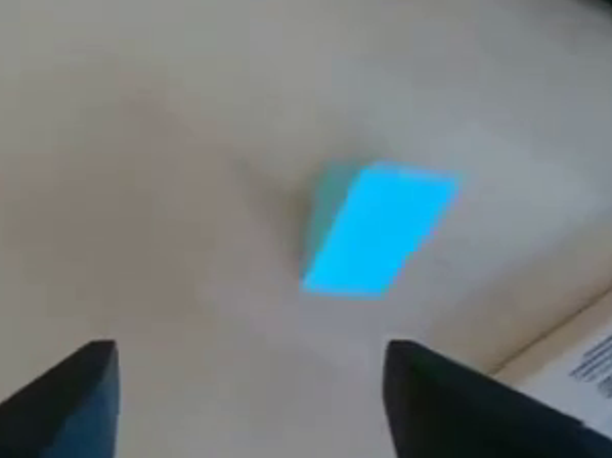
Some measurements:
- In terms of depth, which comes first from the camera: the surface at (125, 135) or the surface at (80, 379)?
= surface at (80, 379)
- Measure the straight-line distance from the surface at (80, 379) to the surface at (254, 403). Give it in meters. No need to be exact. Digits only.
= 0.15
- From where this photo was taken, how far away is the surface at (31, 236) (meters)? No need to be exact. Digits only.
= 0.20
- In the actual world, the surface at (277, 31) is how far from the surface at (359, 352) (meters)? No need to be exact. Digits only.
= 0.11
